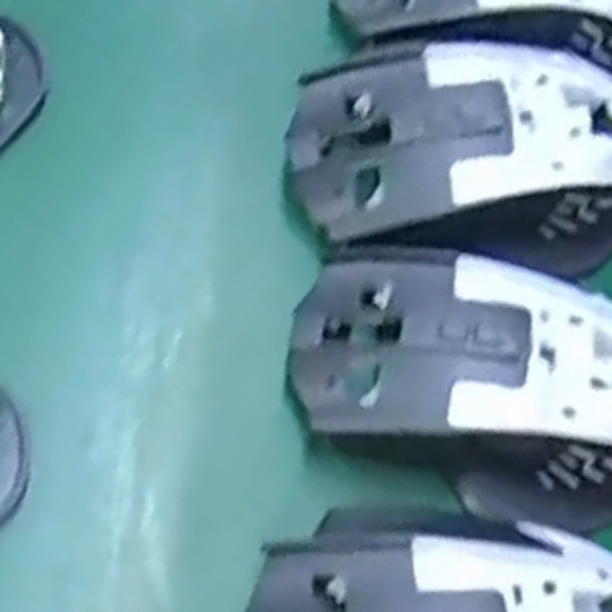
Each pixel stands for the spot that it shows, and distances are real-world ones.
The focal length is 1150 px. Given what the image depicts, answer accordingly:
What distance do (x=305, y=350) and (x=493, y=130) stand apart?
3.36 inches

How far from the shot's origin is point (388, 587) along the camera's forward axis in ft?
0.952

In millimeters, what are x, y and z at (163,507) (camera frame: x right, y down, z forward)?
(-41, 58, 324)

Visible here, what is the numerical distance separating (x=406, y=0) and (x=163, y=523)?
19.0 centimetres

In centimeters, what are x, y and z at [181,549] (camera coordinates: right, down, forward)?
(-3.5, 6.9, 31.8)

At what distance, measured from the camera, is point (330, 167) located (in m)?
0.358

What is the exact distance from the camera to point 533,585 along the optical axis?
11.61 inches

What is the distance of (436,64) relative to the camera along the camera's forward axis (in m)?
0.357

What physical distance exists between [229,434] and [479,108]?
120mm

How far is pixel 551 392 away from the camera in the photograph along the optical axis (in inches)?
12.66

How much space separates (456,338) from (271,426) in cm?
6.0

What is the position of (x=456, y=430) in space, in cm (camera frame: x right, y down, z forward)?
(3.9, 3.3, 31.0)

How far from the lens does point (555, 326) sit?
33.0cm

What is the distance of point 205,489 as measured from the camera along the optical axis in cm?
32.7

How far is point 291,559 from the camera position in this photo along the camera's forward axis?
0.993ft

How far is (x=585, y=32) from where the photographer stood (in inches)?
15.28

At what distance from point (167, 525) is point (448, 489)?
0.080m
